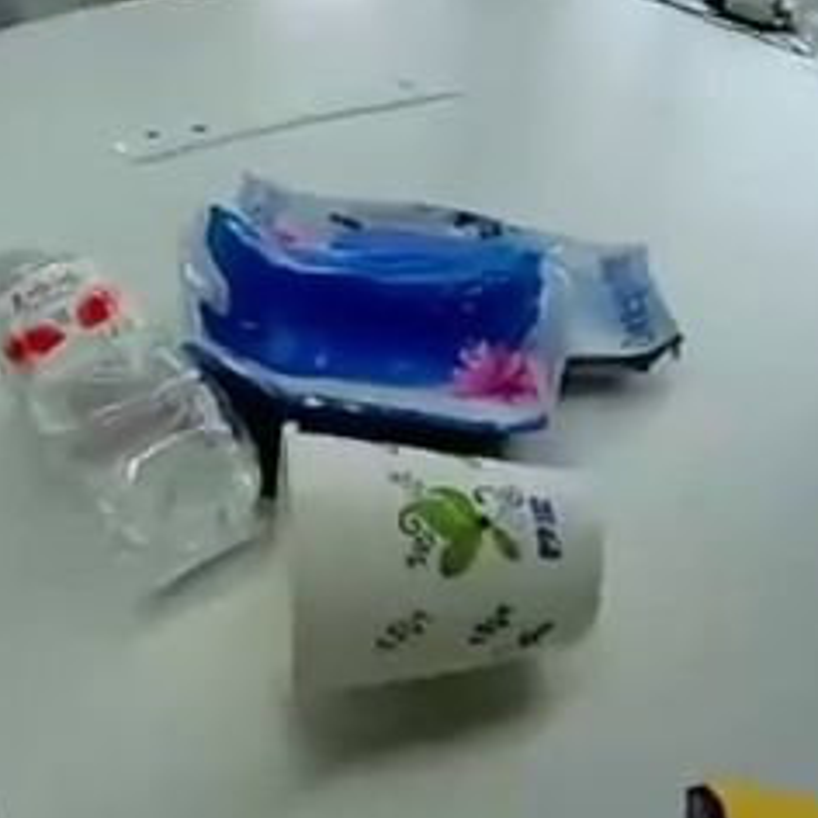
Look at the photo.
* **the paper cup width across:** 5.5 centimetres
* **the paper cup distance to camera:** 17.1 centimetres
